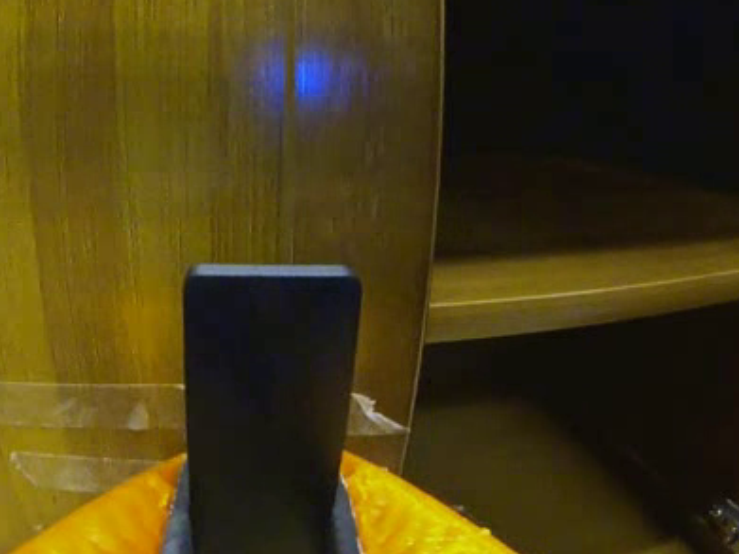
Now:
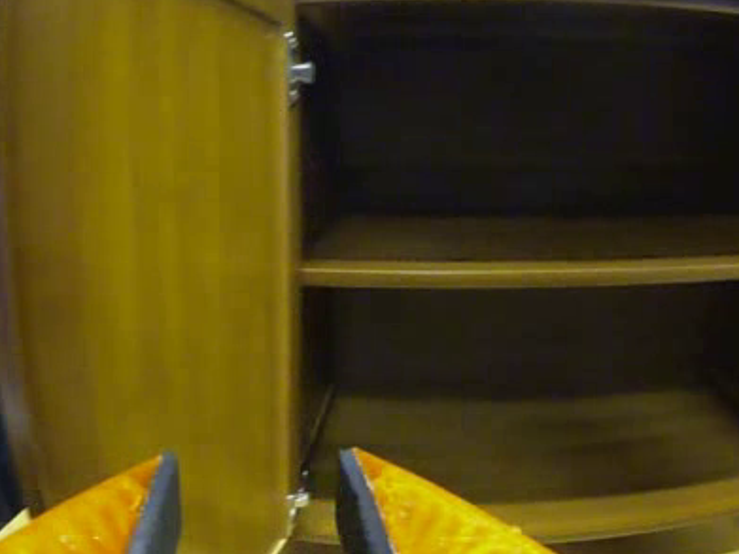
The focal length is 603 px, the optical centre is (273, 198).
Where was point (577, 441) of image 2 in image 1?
hidden
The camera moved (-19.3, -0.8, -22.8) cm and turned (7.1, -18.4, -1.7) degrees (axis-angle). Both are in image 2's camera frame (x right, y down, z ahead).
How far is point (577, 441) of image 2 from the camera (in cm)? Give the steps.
Match in image 1: hidden, so can't triangulate
Depth ≈ 54.7 cm
